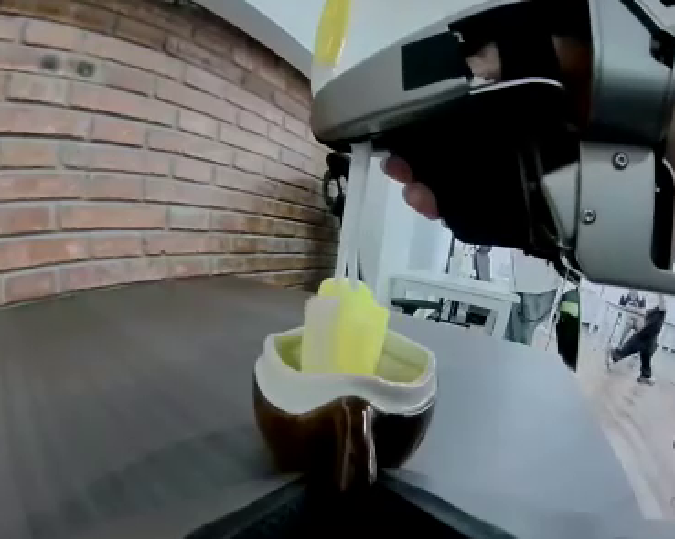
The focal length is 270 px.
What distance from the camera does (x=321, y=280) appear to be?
4.007 ft

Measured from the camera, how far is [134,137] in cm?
50.9

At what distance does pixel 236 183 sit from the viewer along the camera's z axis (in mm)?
773

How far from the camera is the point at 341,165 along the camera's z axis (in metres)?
0.89

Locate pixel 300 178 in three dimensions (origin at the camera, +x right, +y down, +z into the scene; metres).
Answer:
(-0.132, -0.336, 1.015)

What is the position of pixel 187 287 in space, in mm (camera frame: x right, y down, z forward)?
(-320, 29, 552)

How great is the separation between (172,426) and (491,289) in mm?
1377

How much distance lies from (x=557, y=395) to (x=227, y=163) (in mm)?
851

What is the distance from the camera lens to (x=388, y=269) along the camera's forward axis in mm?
1366

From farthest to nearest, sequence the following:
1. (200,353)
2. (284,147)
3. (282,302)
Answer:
1. (284,147)
2. (282,302)
3. (200,353)

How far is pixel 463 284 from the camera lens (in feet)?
4.22

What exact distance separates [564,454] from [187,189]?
807mm

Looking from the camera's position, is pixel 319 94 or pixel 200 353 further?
pixel 200 353

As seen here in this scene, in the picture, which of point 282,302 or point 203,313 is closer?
point 203,313

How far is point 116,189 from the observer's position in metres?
0.49

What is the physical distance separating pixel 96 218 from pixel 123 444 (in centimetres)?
53.7

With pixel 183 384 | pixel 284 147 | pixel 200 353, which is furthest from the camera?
pixel 284 147

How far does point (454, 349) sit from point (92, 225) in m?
0.69

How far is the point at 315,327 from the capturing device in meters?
0.13

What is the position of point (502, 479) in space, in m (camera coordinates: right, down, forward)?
(0.101, 0.121, 0.118)

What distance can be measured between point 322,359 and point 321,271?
109.2 centimetres

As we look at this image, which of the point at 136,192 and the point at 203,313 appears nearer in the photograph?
the point at 203,313

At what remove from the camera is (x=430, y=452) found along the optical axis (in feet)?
0.47
